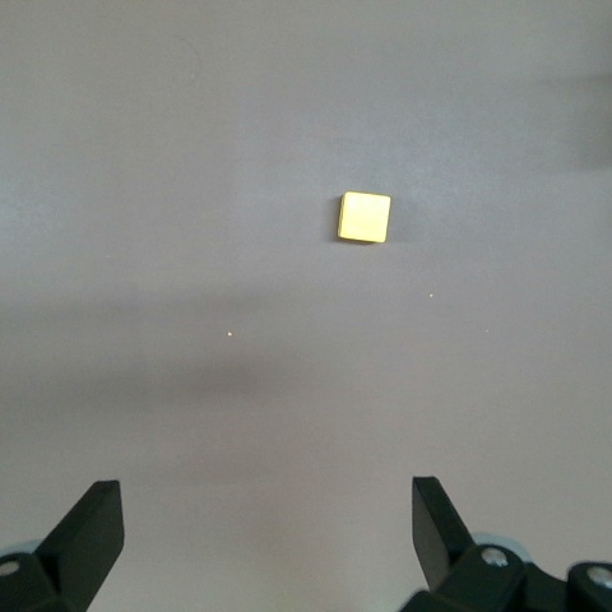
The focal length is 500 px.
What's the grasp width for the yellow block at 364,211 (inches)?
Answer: About 2 inches.
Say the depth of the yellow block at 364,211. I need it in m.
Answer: Close to 0.54 metres.
